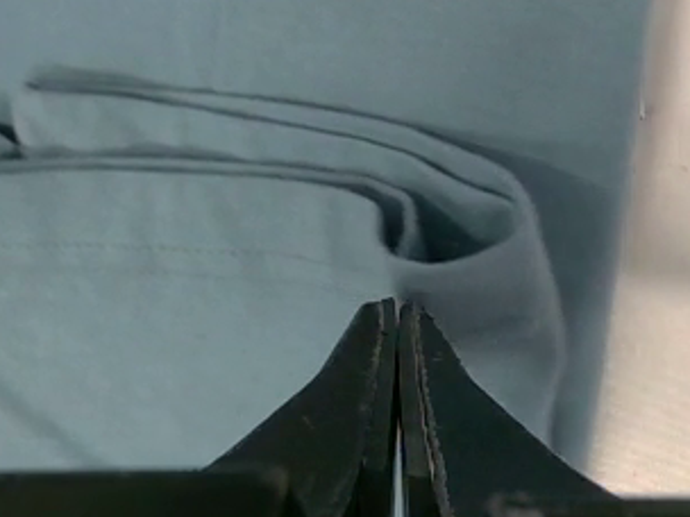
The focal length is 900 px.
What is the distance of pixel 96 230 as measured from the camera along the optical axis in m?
0.21

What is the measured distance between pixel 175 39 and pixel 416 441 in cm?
11.9

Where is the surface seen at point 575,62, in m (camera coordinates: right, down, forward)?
(0.040, -0.034, 0.152)

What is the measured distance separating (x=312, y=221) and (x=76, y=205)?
0.06 metres

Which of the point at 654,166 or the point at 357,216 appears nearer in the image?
the point at 654,166

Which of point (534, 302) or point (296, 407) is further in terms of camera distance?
point (534, 302)

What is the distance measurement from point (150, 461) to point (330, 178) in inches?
4.11

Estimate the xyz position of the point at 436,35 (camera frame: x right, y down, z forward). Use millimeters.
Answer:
(17, -41, 159)

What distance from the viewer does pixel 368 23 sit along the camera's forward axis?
0.16m

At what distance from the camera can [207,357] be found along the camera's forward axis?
21.4cm

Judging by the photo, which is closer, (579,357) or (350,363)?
(350,363)

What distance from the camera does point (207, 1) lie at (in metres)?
0.18

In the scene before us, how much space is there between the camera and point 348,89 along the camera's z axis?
0.17m

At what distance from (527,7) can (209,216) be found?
0.267 feet

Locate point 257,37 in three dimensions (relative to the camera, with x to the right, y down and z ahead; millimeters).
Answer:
(-17, -43, 175)

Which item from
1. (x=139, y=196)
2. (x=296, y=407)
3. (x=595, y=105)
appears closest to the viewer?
(x=296, y=407)

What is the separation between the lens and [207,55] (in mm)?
181

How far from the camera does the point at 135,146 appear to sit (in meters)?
0.20

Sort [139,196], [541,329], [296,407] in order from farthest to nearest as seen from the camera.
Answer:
1. [139,196]
2. [541,329]
3. [296,407]

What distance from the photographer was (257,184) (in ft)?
0.61

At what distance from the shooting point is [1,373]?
24.5 cm

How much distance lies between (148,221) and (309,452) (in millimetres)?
124

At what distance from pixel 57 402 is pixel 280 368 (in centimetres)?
7.1
